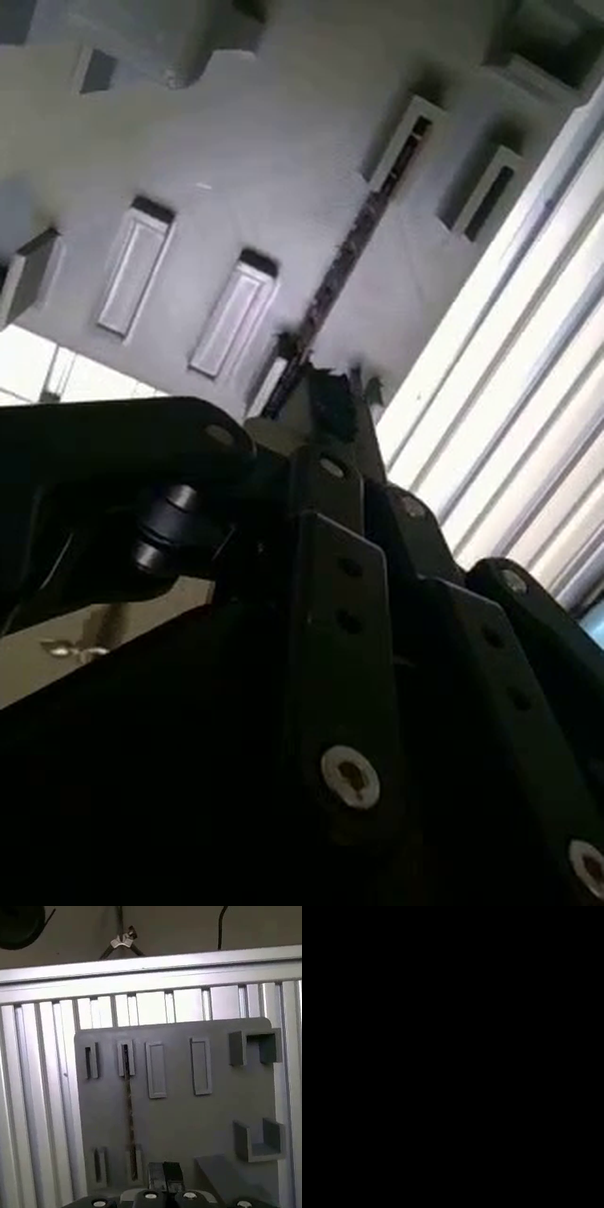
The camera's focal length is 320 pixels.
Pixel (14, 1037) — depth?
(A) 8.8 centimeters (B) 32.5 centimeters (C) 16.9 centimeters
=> (B)
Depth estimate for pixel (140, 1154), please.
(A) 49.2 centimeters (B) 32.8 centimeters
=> (B)
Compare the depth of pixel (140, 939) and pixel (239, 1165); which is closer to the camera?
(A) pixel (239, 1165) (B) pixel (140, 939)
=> (A)
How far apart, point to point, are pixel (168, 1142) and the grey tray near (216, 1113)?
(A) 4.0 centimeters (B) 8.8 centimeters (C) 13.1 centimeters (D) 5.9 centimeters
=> (D)
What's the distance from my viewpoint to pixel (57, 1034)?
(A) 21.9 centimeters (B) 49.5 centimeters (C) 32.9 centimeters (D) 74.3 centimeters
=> (C)
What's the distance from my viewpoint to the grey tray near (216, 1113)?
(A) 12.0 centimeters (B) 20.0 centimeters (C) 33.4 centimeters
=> (C)
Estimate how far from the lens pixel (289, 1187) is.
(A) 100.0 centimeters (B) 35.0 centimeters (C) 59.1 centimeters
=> (B)
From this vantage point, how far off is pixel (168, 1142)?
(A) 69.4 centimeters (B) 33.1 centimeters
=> (B)
